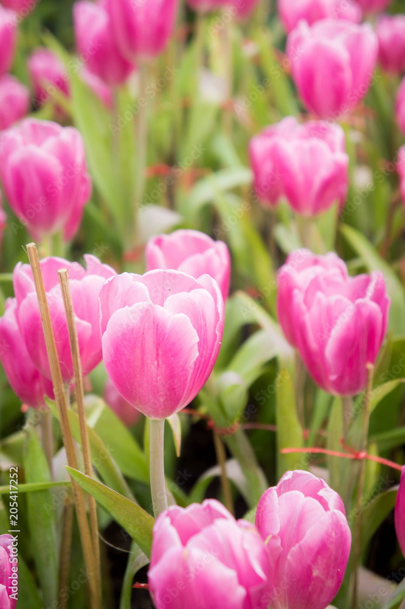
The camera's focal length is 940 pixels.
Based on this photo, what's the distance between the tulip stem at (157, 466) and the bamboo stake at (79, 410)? Just about 43 mm.
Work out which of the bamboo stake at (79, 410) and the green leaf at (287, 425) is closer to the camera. The bamboo stake, by the look of it.
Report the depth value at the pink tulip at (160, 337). The pink tulip at (160, 337) sits about 387 mm away.
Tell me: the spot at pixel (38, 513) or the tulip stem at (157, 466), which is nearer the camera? That's the tulip stem at (157, 466).
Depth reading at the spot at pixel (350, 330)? Depth: 463 mm.
